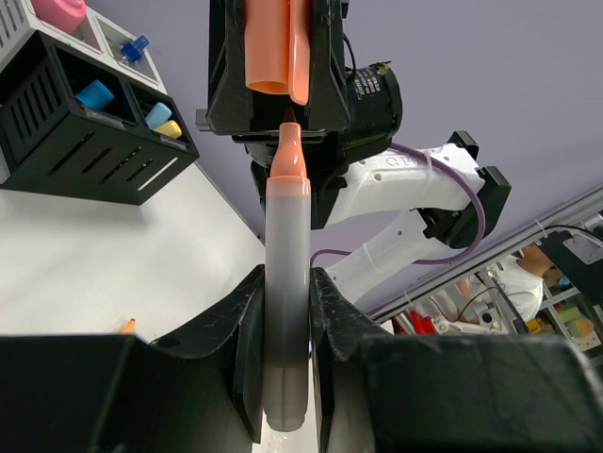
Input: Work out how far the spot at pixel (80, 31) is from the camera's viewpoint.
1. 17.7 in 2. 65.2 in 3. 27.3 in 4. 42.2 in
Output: 1
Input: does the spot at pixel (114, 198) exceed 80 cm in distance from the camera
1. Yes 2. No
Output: 2
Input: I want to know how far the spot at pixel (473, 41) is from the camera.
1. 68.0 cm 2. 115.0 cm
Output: 1
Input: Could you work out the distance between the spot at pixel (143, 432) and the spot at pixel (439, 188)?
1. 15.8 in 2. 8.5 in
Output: 1
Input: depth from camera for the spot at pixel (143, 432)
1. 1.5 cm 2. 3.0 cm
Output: 2
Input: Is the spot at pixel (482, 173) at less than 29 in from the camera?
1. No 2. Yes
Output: 2
